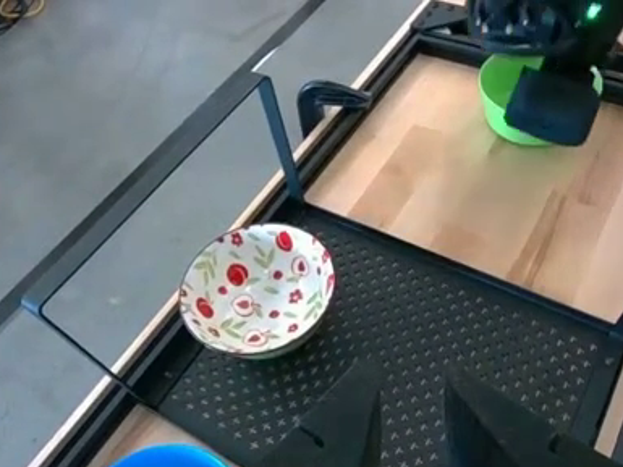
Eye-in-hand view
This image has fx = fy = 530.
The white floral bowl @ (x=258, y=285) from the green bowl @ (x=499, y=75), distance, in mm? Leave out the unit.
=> 351
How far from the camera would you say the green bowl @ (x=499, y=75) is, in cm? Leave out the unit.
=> 56.7
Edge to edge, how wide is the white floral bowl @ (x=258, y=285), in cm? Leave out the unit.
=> 11.2
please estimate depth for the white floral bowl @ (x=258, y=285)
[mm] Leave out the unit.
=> 447
